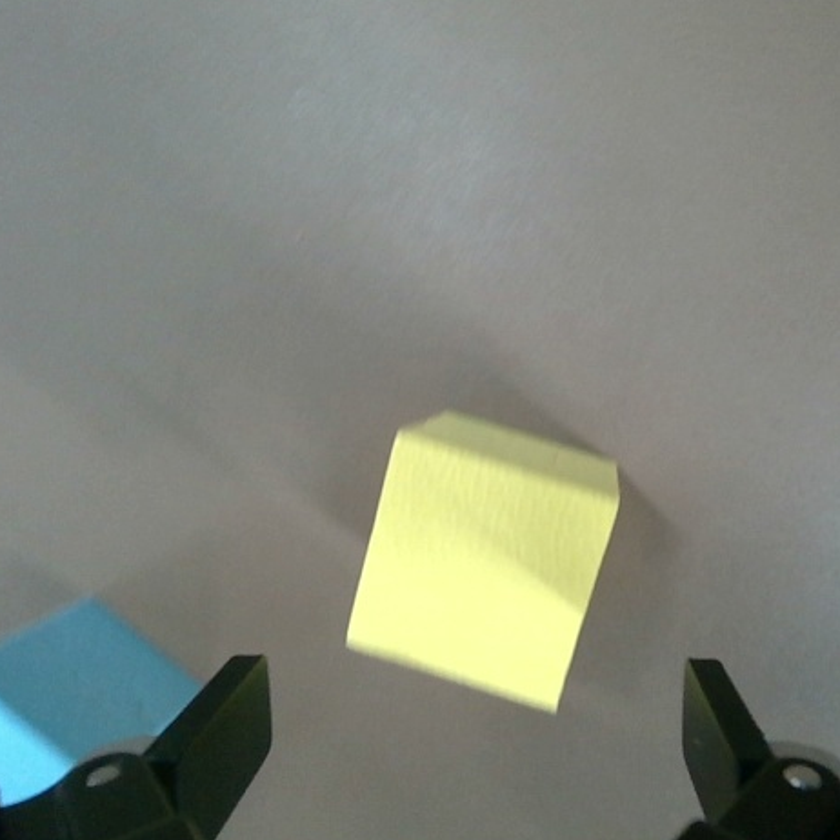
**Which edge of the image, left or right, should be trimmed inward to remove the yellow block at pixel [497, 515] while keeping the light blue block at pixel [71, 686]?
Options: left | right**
right

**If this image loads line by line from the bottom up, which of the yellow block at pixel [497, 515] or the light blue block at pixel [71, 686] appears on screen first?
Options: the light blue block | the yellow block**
the light blue block

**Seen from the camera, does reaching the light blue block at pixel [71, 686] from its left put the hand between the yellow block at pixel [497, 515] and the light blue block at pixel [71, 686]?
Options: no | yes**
no

